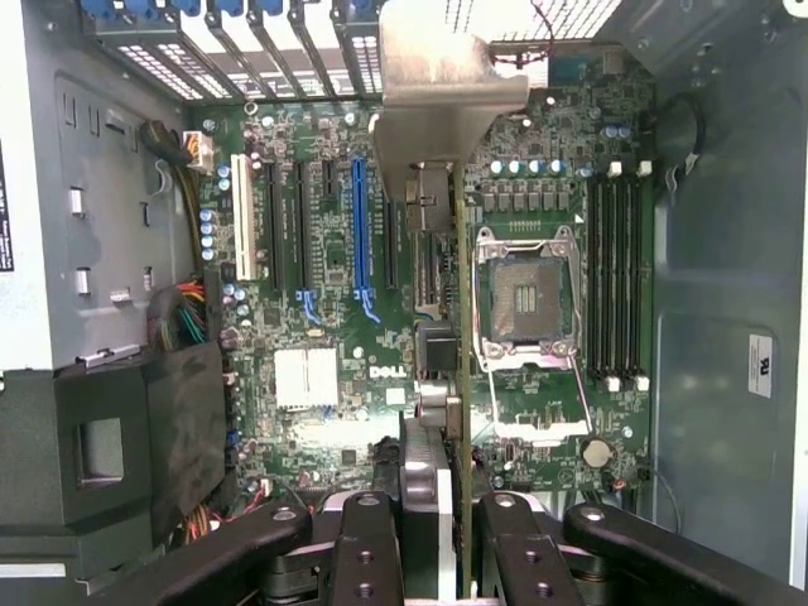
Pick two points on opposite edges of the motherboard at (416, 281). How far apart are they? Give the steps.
Actual size ~ 30.3 cm
Endpoints: (223, 291), (650, 270)
Size in pixels = sqrt((650 - 223)**2 + (291 - 270)**2) = 428 px
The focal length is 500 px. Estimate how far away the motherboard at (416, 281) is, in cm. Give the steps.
Distance = focal length * actual size / size in pixels = 500 * 30.3 / 428 = 35.4 cm
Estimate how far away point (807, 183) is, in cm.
20.4
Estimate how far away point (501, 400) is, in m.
0.36
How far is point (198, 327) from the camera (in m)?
0.33
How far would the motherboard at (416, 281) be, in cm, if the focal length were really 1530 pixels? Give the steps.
Distance = focal length * actual size / size in pixels = 1530 * 30.3 / 428 = 108.3 cm
